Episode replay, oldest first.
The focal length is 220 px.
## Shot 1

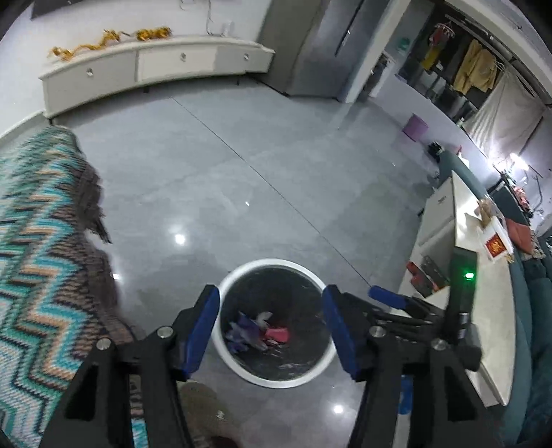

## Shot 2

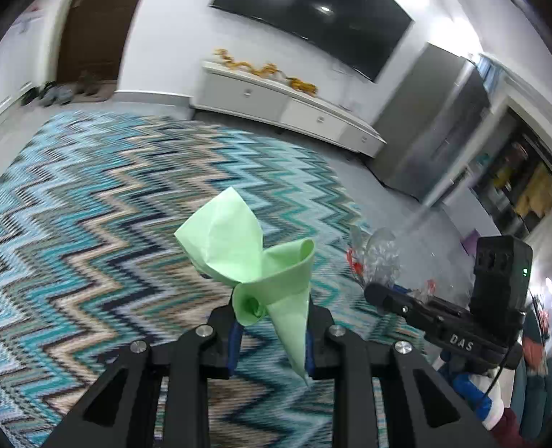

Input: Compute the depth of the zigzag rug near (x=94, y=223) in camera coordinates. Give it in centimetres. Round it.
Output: 16 cm
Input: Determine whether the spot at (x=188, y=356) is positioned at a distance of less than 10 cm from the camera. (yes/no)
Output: yes
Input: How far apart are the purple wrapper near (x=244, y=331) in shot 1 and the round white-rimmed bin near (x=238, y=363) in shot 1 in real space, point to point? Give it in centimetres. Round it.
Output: 20 cm
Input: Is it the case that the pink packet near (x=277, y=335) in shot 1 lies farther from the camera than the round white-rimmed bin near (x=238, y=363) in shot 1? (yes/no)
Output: yes
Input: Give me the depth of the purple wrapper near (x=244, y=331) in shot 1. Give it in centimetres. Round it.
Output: 50 cm
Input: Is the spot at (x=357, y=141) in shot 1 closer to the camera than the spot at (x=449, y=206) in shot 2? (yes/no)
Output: yes
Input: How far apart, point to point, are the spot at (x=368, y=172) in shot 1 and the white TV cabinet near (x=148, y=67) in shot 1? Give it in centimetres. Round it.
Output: 164 cm
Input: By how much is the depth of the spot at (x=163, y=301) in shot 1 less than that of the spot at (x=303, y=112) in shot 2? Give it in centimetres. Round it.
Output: 98 cm
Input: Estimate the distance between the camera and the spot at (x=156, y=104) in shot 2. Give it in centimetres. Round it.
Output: 131 cm
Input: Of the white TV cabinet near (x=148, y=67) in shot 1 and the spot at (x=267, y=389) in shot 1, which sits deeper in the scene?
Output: the white TV cabinet near (x=148, y=67) in shot 1
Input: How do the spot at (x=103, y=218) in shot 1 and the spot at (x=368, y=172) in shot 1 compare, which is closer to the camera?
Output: the spot at (x=103, y=218) in shot 1
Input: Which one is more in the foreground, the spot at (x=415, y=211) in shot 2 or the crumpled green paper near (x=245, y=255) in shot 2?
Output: the crumpled green paper near (x=245, y=255) in shot 2
